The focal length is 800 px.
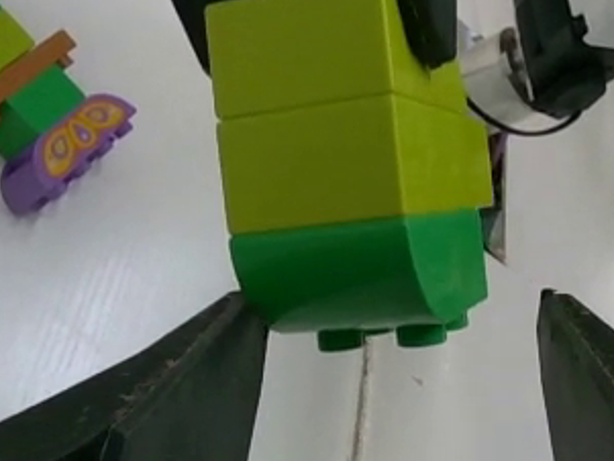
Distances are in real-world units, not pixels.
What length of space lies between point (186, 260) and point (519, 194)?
1.100 feet

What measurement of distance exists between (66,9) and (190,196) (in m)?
0.110

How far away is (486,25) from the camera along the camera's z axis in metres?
0.694

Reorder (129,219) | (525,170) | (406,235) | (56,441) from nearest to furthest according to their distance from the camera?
(56,441)
(406,235)
(129,219)
(525,170)

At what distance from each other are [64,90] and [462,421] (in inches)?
12.40

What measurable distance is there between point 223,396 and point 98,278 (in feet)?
0.878

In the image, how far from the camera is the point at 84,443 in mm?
85

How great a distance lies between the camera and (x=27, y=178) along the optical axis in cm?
35.0

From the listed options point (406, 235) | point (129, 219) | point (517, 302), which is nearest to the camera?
point (406, 235)

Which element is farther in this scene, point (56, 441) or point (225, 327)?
point (225, 327)

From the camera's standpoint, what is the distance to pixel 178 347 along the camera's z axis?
11.9cm

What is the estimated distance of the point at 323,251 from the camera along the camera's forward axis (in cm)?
12.8

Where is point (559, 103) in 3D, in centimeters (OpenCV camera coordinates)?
(16.9, -8.5, 51.4)

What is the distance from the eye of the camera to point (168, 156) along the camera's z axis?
16.96 inches

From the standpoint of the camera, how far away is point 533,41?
505 millimetres

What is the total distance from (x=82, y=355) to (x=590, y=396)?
30.1 cm

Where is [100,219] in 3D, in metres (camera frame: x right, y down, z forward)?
(-0.094, -0.005, 0.393)

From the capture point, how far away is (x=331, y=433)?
1.463ft

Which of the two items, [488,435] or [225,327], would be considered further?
[488,435]

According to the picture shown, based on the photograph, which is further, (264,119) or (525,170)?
(525,170)

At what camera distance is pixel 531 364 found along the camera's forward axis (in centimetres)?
58.8

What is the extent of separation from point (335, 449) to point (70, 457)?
380mm

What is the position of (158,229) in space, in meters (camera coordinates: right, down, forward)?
(-0.072, -0.001, 0.412)
